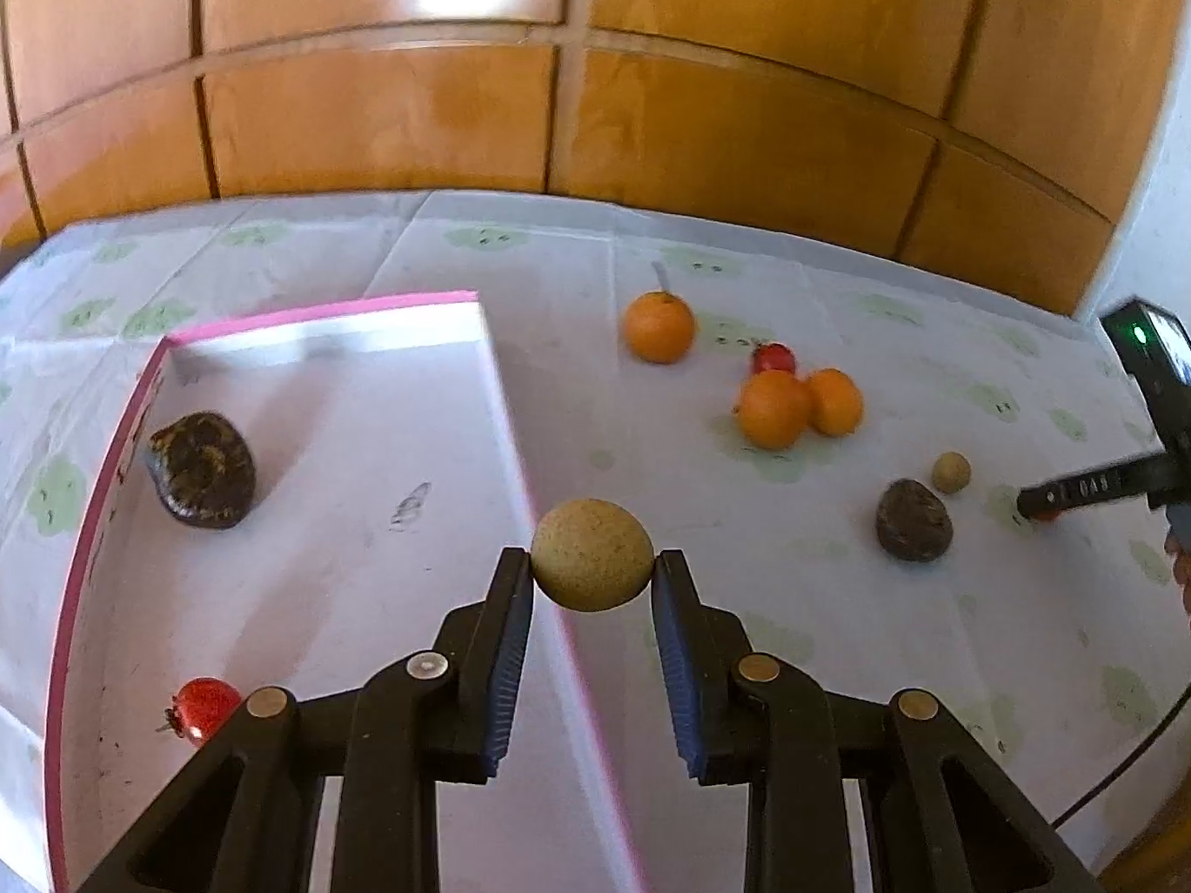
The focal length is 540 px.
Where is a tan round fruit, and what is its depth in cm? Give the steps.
Location: (592, 553)
Edges: (531, 556), (654, 556)
Size in the image = 654 - 531 = 123 px
Real size ≈ 2.7 cm
Depth = focal length × real size / size in the image = 540 × 2.7 / 123 = 11.9 cm
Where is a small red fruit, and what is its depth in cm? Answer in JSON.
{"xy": [198, 707], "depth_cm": 11.3}
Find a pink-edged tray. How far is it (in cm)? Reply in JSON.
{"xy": [434, 440], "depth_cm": 23.2}
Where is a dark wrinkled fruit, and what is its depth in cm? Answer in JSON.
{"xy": [200, 470], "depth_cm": 17.0}
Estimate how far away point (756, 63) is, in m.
0.38
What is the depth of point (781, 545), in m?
0.22
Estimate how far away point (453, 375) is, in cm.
26.3
